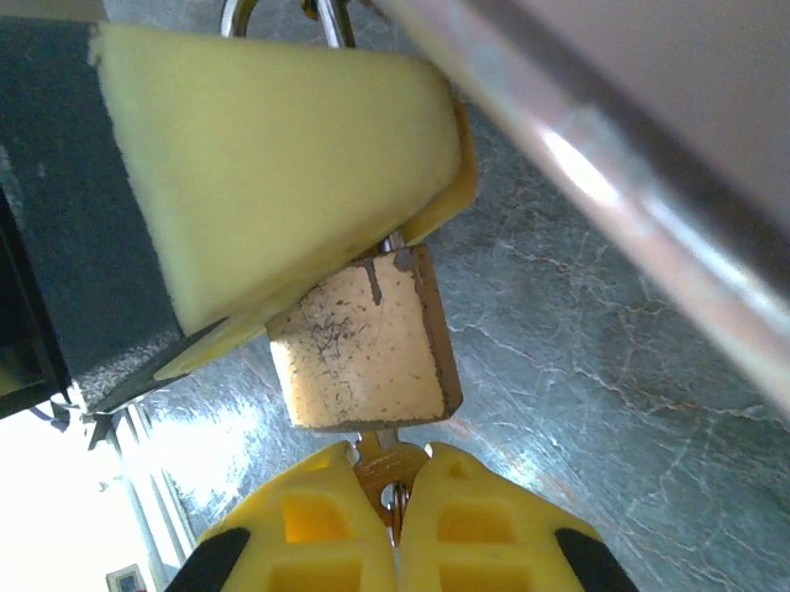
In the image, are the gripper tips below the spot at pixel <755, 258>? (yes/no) yes
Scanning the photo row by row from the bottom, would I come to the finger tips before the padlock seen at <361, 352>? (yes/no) yes
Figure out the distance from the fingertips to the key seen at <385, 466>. approximately 0.013 m
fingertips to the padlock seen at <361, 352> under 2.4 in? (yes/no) yes
